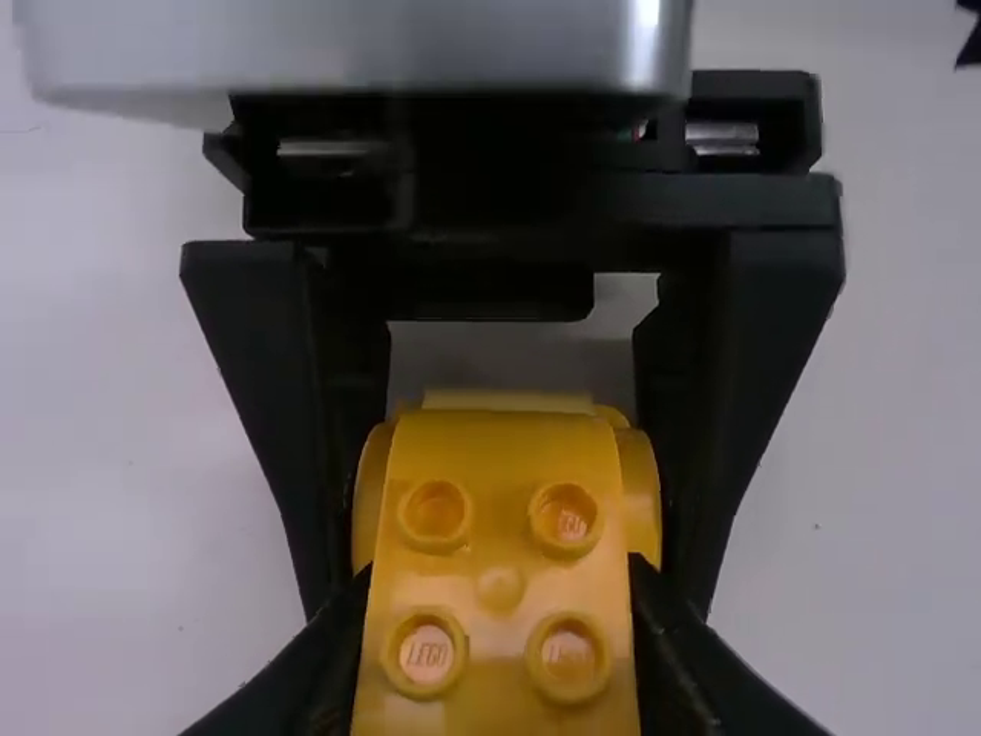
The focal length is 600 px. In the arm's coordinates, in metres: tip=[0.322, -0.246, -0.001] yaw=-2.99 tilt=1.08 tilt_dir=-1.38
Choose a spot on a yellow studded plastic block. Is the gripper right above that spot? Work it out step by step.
Yellow studded plastic block: at (492, 506)
Where the gripper would land: (506, 590)
Error right in the picture ≈ -0.001 m
Error up in the picture ≈ 0.007 m
Picture right, in the arm's axes = (cos(yaw), sin(yaw)) = (cos(-2.99), sin(-2.99)) = (-0.989, -0.151)
Picture up, in the arm's axes = (-sin(yaw), cos(yaw)) = (0.151, -0.989)
Move = error right × picture right + error up × picture up = -0.001 × (-0.989, -0.151) + 0.007 × (0.151, -0.989) = (0.002, -0.007) m
Goal = tip + move = (0.322, -0.246) + (0.002, -0.007) = (0.324, -0.253) m
Distance to move = √(0.002² + (-0.007)²) = 0.007 m
Lined up (within 0.02 m)? 0.007 < 0.02, so yes
